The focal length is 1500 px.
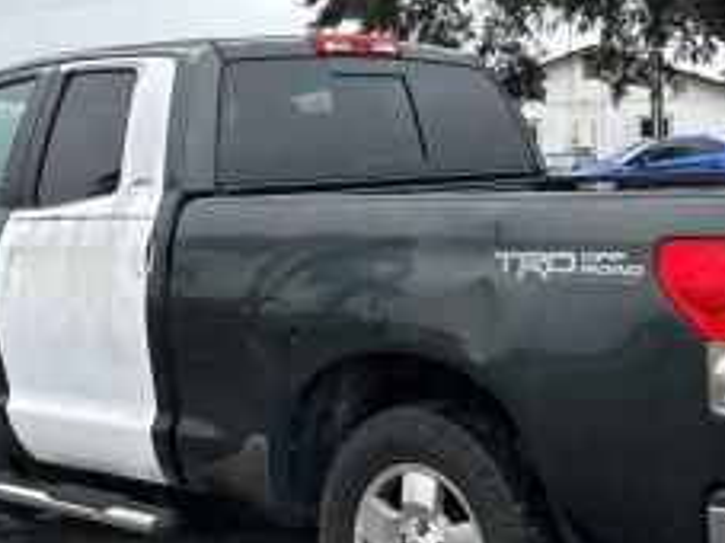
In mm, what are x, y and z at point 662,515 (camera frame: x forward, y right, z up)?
(3533, 715, -582)

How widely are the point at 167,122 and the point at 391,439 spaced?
1.47 metres

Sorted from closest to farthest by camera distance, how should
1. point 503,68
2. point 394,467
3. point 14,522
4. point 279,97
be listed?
point 394,467 < point 279,97 < point 14,522 < point 503,68

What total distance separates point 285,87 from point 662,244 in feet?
6.63

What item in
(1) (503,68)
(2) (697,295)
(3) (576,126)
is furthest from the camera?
(3) (576,126)

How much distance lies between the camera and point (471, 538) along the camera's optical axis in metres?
3.95

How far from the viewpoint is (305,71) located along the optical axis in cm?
519

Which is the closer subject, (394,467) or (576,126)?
(394,467)

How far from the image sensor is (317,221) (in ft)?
14.1

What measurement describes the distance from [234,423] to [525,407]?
1169mm

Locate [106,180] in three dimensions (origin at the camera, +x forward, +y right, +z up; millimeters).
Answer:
(5133, -854, 305)

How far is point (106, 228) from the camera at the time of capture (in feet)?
16.4

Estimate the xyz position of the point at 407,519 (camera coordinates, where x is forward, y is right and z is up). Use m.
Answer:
(4.12, 0.12, -0.68)

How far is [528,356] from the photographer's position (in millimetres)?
3706

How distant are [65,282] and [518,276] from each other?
1965 millimetres

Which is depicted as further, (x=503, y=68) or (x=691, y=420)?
(x=503, y=68)

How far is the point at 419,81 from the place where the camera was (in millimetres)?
5539

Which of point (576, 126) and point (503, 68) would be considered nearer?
point (503, 68)

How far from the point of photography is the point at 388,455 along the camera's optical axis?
4097 millimetres

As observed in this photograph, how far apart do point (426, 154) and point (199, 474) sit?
1466 millimetres

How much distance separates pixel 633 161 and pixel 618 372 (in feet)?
77.9

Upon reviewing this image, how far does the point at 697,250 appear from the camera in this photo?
11.1 ft

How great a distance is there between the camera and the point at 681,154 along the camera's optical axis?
89.2ft
